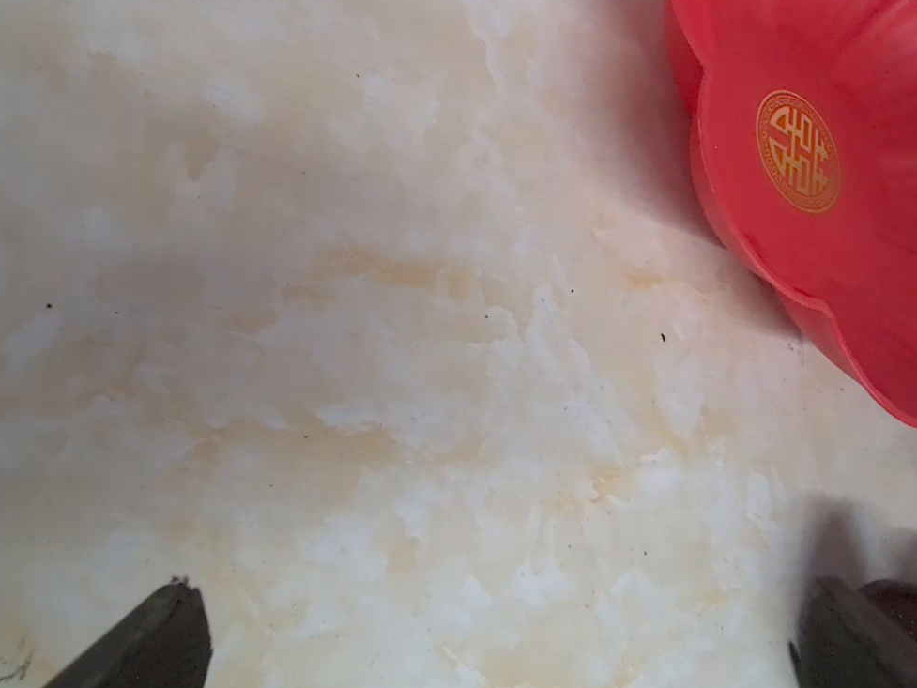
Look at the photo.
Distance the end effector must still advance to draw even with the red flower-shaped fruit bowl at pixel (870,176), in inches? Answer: 9.8 in from the fingertips.
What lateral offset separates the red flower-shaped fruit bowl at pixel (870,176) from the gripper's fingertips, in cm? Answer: My estimate is 19.6 cm right.
